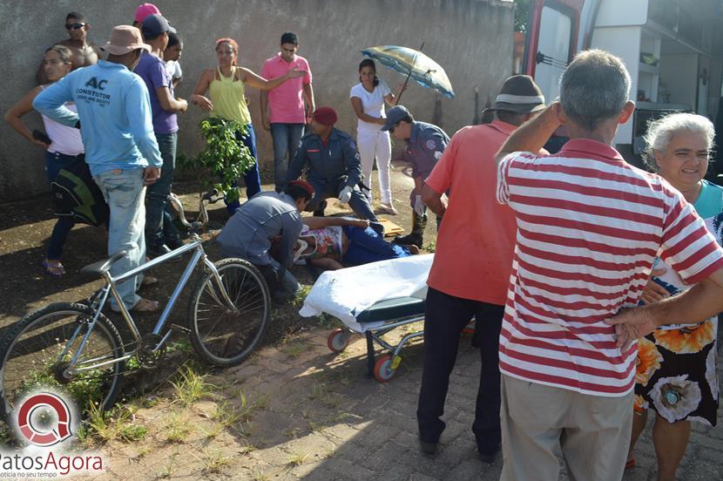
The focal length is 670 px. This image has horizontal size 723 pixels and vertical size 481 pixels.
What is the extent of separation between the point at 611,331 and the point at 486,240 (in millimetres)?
1116

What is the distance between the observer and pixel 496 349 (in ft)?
10.9

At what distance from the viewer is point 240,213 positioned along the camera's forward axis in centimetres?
506

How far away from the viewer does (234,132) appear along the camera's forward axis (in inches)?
251

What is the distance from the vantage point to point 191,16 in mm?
7499

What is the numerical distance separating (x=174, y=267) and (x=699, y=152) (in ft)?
13.1

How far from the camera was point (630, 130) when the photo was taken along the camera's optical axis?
6896mm

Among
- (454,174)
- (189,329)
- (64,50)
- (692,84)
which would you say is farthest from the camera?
(692,84)

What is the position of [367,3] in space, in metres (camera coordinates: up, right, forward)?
(3.44, 0.08, 9.75)

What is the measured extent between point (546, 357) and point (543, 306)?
0.16 metres

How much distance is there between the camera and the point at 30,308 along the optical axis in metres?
4.61

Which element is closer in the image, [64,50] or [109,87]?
[109,87]

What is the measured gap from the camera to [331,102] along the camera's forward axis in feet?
31.0

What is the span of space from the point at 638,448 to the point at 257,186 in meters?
4.42

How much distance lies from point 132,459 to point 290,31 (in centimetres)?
657

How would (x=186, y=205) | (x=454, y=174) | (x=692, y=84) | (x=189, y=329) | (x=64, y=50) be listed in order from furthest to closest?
1. (x=692, y=84)
2. (x=186, y=205)
3. (x=64, y=50)
4. (x=189, y=329)
5. (x=454, y=174)

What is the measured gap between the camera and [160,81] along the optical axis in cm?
538

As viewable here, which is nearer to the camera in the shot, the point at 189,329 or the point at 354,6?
the point at 189,329

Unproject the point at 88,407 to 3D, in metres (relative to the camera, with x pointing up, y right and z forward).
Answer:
(-0.92, -1.51, 3.74)

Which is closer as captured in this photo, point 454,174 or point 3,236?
point 454,174

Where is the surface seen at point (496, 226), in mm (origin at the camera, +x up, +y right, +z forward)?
(68, 631, 3157)

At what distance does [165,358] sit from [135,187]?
45.1 inches

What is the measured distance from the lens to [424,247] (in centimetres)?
710
